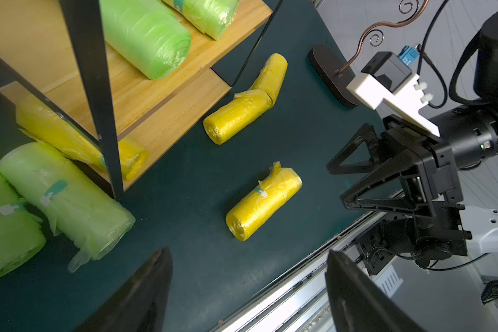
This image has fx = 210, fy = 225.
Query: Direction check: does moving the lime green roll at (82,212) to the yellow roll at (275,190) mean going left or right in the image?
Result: Right.
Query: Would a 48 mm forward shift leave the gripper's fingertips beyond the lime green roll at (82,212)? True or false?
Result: False.
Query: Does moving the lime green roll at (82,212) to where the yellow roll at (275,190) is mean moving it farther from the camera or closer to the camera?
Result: Farther.
